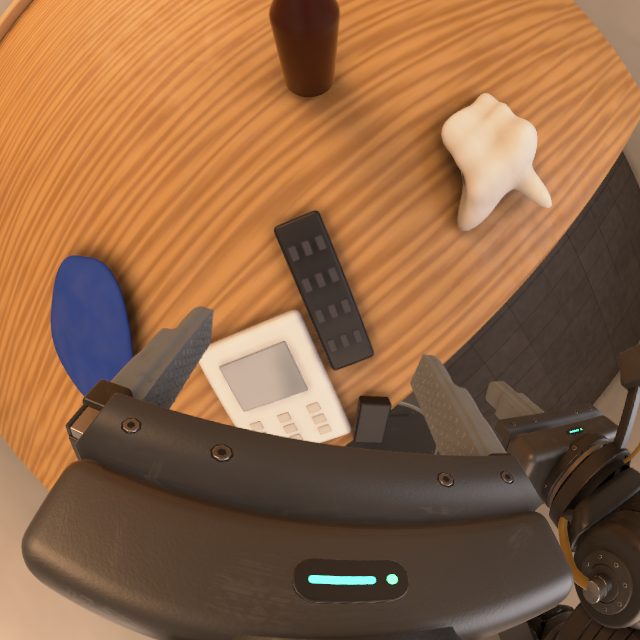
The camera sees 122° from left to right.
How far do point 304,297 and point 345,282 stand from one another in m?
0.053

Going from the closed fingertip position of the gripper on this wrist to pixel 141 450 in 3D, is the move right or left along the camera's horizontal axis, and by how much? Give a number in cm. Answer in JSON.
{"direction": "left", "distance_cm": 3.4}

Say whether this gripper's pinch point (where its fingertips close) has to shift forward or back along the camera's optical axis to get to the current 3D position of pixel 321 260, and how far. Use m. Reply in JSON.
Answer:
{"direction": "forward", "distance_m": 0.199}

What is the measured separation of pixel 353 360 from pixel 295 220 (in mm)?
189

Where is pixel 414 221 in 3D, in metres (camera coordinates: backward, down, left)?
(-0.355, -0.126, -0.121)

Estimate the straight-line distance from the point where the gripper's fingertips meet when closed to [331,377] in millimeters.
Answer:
264

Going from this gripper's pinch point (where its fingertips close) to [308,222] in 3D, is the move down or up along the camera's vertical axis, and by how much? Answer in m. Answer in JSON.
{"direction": "up", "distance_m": 0.130}

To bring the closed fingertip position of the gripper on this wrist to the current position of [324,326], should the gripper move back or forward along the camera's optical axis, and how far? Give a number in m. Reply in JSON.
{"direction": "forward", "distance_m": 0.219}

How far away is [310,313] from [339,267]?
0.218ft

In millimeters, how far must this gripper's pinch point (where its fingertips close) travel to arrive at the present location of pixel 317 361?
236

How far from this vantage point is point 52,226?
349 millimetres

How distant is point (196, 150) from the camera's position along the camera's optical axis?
331 millimetres

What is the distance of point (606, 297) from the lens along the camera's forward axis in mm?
1113

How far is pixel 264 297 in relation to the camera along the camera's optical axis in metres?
0.381

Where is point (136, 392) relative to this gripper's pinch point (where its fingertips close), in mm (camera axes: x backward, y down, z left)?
(75, 7, 54)

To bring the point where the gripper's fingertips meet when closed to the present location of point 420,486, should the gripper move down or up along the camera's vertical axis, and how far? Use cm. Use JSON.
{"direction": "down", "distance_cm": 2.2}

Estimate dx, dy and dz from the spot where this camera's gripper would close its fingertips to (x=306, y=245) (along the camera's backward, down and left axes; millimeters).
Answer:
(-191, -102, 15)

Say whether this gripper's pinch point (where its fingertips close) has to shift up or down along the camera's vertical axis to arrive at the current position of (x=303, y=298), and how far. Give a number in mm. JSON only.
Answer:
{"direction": "up", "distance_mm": 41}

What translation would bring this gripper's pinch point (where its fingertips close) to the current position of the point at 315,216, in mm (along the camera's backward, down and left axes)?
(-186, -137, 4)

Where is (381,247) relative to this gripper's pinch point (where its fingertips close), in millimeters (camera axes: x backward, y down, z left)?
(-212, -106, -79)
